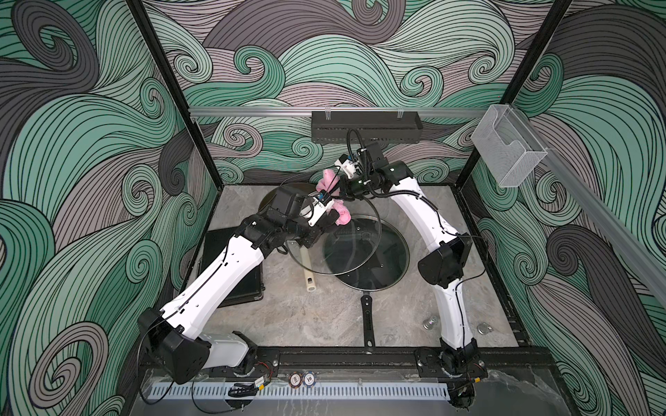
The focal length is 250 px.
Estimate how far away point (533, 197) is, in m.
0.84
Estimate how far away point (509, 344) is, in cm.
78.8
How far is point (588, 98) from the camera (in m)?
0.66
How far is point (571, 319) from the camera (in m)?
0.71
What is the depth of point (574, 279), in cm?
70.3
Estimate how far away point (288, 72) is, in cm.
88.2
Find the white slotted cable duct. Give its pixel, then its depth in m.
(156, 392), 0.711 m
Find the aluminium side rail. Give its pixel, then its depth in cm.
(651, 265), 51.5 cm
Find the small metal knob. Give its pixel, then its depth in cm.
(427, 324), 80.4 cm
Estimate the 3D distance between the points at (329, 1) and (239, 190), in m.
0.83
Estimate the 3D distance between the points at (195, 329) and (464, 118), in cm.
111.9
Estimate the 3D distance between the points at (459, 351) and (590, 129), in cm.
66.5
